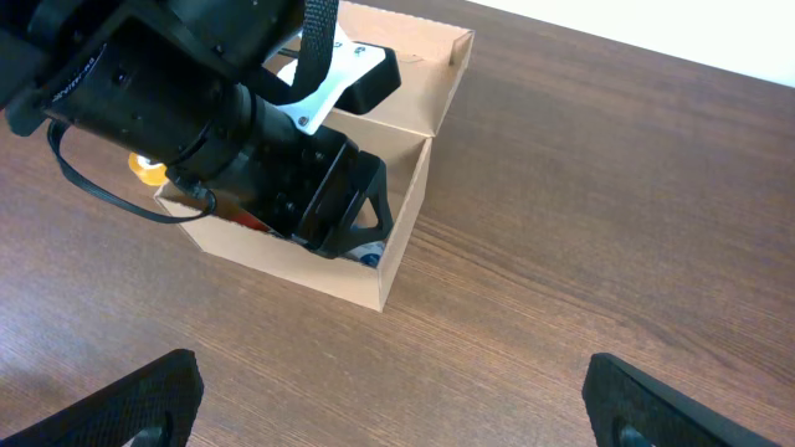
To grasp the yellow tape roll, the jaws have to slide left.
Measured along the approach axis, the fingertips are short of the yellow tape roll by 33 centimetres.
